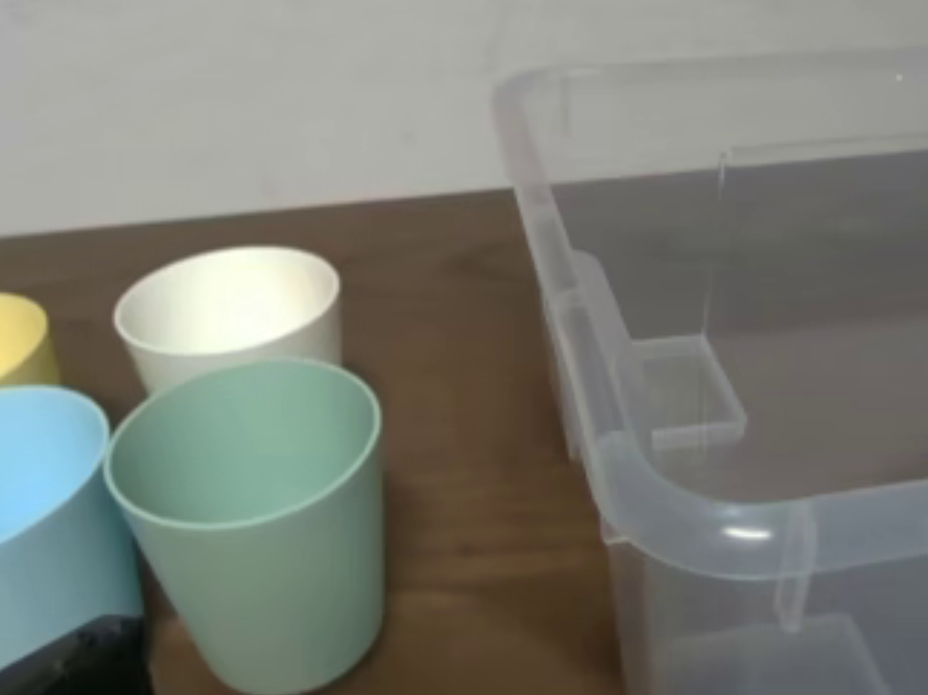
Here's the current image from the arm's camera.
- the move from the pale green cup at (245, 469) to the white cup at (234, 308) in camera left/right, up/down, forward/back? Measure in metres.
- 0.024 m left, 0.055 m up and 0.054 m forward
- Does the pale green cup at (245, 469) span less than 0.1 m in width? Yes or no?
- yes
